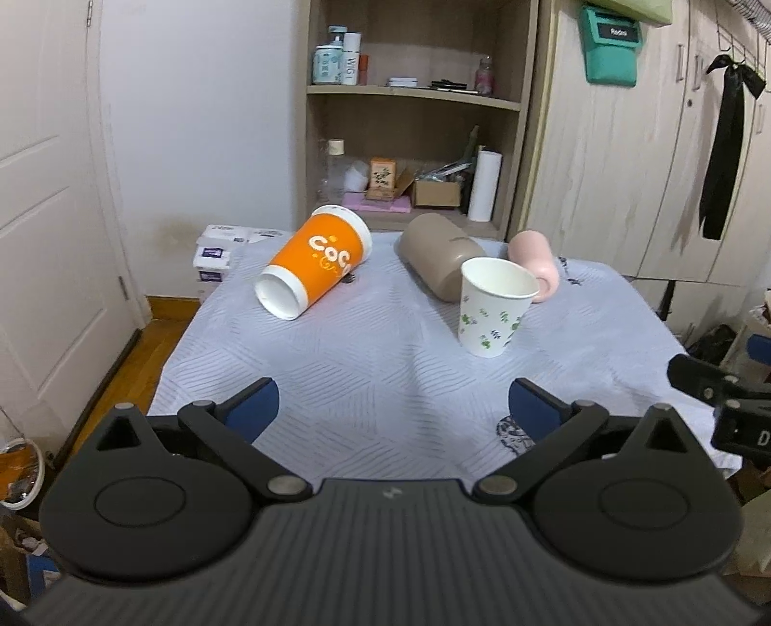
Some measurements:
What is the true length of the paper cup at (491, 316), not its size in pixels? Use centimeters. Digits only.
9.8
Width of the orange cup at (333, 242) greater than 10 cm? Answer yes or no.
No
Check which of the pink cup at (528, 248) and the paper cup at (491, 316) is farther from the camera.
pink cup
